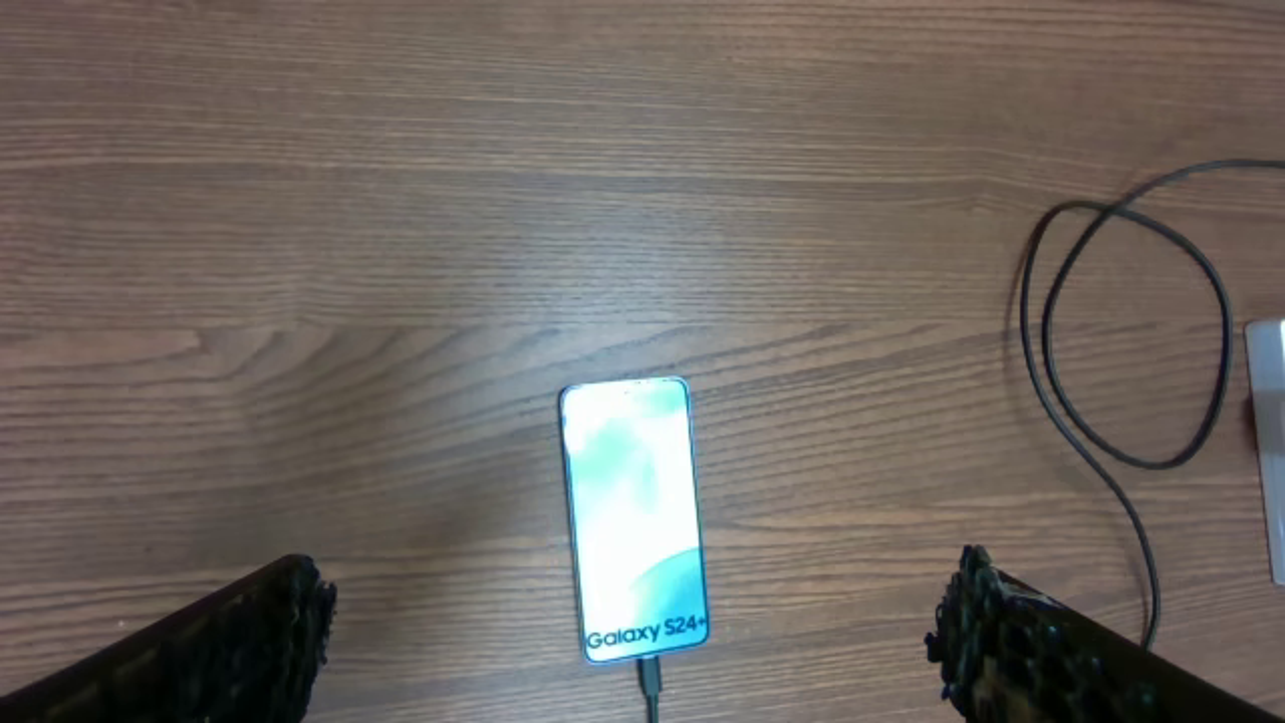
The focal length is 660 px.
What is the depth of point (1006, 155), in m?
0.465
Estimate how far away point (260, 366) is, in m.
0.342
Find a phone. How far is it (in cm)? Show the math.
Position in the image: (627, 418)
Endpoints: (623, 383), (647, 655)
Size in the image = √((647 - 623)² + (655 - 383)²) = 273 px
Physical size ≈ 15.6 cm
Distance = focal length · physical size / size in the image = 660 · 15.6 / 273 = 37.7 cm
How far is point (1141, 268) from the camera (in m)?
0.488
